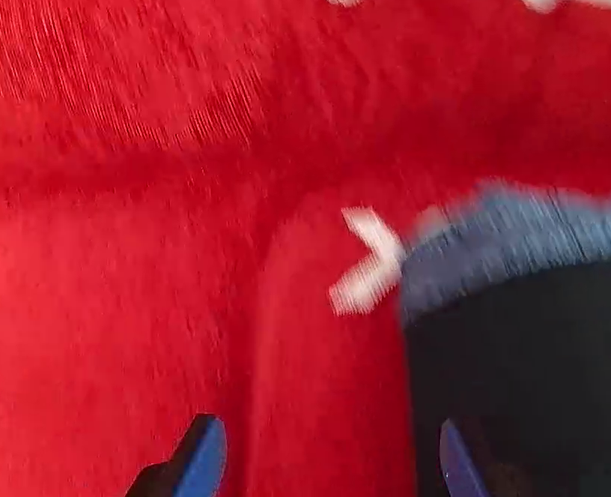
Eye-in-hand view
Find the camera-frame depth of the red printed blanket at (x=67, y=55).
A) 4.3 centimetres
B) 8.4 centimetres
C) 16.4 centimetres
C

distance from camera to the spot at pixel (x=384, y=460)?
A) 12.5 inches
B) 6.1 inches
B

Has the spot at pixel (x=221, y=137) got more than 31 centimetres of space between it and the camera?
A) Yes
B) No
B

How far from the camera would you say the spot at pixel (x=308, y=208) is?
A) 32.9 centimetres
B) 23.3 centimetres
B

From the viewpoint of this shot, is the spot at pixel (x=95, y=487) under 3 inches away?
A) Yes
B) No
B

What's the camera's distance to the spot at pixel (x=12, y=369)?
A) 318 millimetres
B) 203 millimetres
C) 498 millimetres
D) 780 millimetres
B

